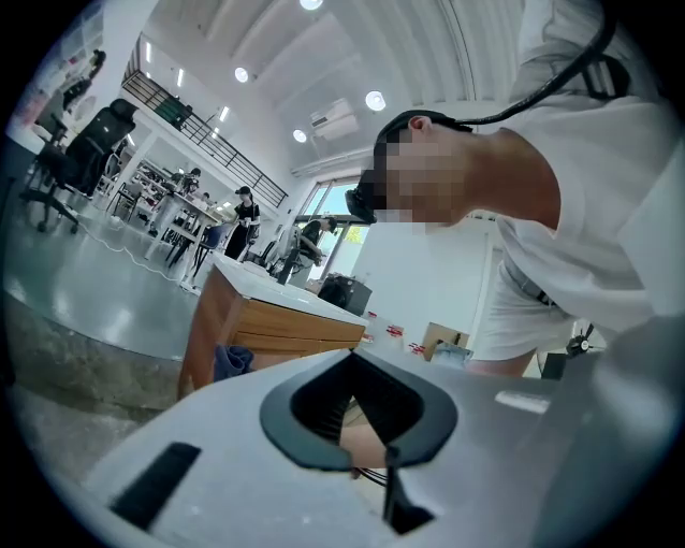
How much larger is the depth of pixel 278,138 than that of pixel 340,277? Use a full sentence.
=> From the camera, pixel 278,138 is more distant than pixel 340,277 by 2.78 m.
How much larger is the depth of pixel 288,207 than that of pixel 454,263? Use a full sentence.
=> From the camera, pixel 288,207 is more distant than pixel 454,263 by 3.60 m.
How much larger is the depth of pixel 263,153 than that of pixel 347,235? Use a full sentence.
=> From the camera, pixel 263,153 is more distant than pixel 347,235 by 0.86 m.
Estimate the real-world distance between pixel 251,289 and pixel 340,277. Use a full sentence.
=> The straight-line distance between pixel 251,289 and pixel 340,277 is 2.03 m.
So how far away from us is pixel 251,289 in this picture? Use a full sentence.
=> From where the picture was taken, pixel 251,289 is about 0.31 m away.
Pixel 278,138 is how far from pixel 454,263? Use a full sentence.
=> A string stretched from pixel 454,263 to pixel 278,138 would measure 7.43 m.
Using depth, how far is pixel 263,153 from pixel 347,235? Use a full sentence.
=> Pixel 263,153 and pixel 347,235 are 4.98 m apart.
